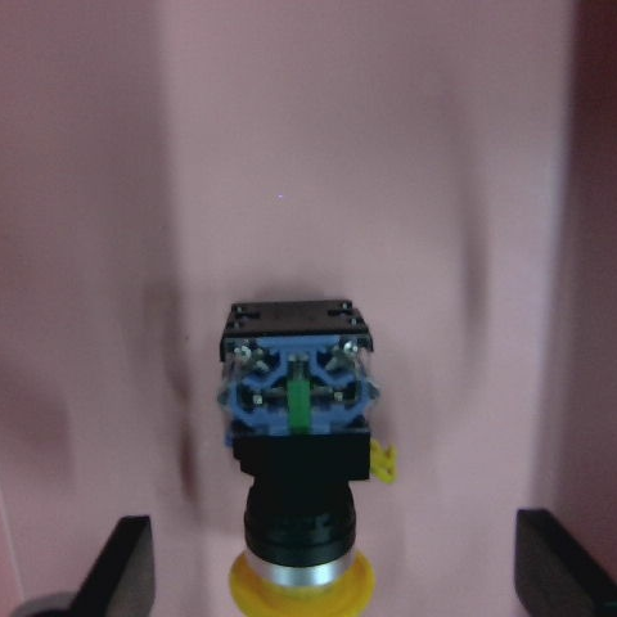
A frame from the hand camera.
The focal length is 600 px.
end-effector offset to the button @ (295, 442) ... 10 mm to the left, 30 mm up, 20 mm back.
